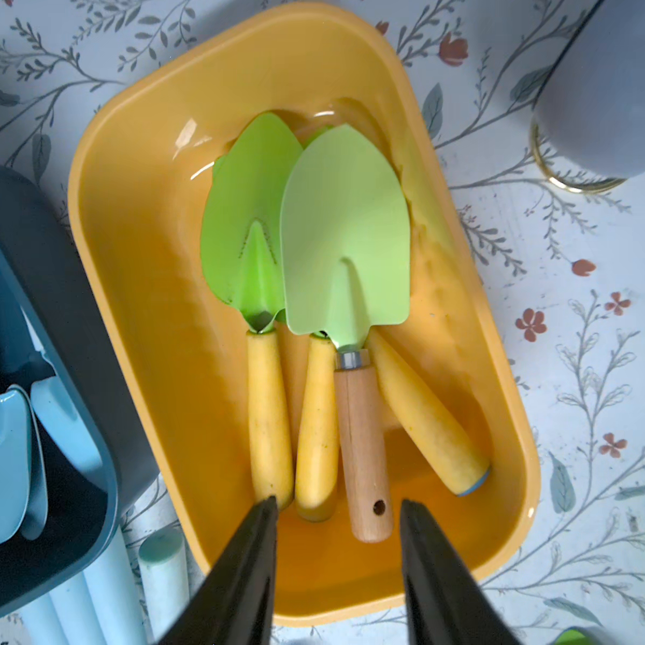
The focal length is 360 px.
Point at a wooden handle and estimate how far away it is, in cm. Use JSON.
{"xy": [363, 444], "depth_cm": 17.8}
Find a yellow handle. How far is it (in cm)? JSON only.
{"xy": [269, 420], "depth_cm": 19.9}
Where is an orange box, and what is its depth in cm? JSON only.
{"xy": [305, 63], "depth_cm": 17.3}
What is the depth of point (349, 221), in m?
0.181
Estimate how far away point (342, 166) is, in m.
0.176
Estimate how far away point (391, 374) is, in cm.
19.4
